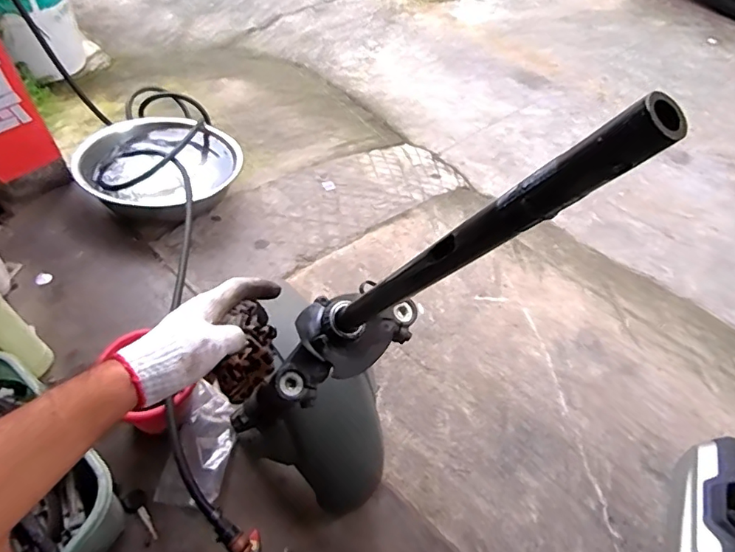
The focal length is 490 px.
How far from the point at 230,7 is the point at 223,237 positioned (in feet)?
5.84

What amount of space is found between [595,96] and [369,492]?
79.63 inches

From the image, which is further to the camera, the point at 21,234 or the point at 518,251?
the point at 518,251

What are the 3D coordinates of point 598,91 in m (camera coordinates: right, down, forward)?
(1.016, -0.811, 2.179)

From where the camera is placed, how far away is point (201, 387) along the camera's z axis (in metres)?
0.88

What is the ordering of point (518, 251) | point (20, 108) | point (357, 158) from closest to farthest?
point (20, 108) → point (518, 251) → point (357, 158)

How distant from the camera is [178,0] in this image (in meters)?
2.42

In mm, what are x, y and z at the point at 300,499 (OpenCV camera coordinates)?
(-108, 362, 801)

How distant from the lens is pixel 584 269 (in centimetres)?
141.8

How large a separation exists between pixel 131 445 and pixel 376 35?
215.0cm

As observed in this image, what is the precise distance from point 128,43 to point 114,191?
4.133ft

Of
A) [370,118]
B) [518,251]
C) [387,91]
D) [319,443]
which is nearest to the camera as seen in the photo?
[319,443]

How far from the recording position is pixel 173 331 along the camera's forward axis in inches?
16.46

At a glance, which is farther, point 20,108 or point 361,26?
point 361,26

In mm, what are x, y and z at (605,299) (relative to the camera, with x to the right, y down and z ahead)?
(646, 63, 1342)

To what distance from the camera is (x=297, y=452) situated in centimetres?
72.0

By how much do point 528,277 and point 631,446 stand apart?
0.47m

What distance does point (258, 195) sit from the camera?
4.235ft

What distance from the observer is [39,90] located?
151.9 centimetres

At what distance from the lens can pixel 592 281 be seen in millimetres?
1394

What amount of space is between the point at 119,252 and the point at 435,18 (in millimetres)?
2170

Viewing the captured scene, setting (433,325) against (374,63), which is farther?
(374,63)

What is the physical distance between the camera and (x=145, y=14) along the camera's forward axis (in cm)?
226.2
